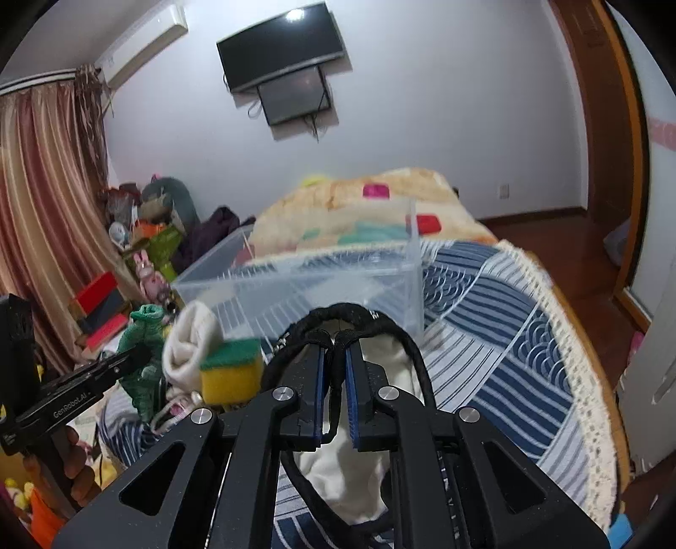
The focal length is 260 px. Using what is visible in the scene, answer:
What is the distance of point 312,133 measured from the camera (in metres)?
1.405

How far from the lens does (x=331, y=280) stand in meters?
0.190

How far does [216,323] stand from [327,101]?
148.9 centimetres

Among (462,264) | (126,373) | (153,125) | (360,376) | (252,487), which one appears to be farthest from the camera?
(153,125)

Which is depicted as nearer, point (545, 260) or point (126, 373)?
point (126, 373)

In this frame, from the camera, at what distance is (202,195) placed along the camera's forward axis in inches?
65.58

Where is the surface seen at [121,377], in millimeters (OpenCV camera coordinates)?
(-181, 84, 161)

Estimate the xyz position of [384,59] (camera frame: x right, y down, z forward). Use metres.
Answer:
(0.318, -1.295, 1.098)

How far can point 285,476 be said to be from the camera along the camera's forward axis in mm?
128

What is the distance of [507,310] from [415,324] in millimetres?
91

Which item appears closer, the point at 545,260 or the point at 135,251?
the point at 545,260

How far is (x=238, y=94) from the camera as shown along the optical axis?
1276 mm

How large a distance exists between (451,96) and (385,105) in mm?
430

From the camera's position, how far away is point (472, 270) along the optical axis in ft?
0.825

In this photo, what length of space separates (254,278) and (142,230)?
162.3 centimetres

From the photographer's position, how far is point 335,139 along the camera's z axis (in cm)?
141.8

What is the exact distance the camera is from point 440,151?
1374 mm

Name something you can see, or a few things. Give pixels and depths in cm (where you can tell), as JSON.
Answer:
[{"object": "clear plastic bin", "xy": [321, 278]}, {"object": "yellow-green sponge", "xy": [230, 369], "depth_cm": 14.7}]
